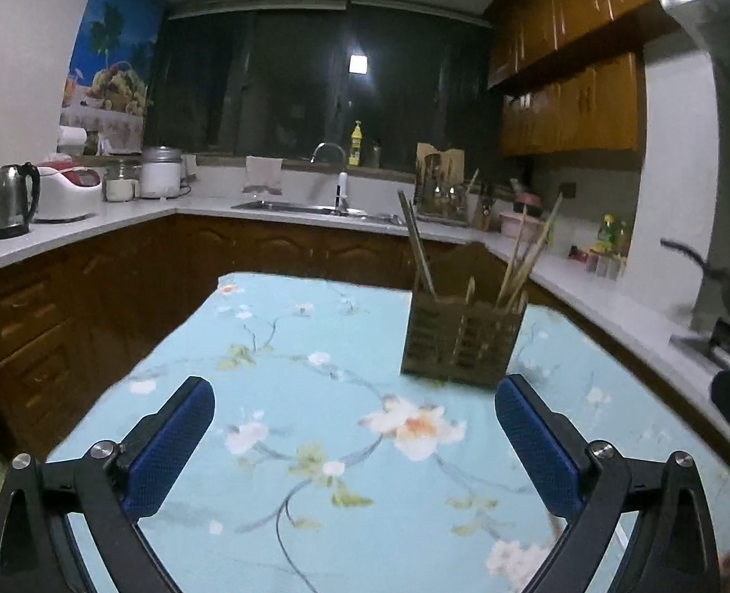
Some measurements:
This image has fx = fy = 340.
Query: Can you tell how far pixel (129, 172) is from the camera in centimeters? No need to be exact.
Result: 141
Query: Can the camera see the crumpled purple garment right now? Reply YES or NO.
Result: NO.
Query: Would you say pixel (474, 20) or pixel (604, 220) is farther from the camera?
Result: pixel (474, 20)
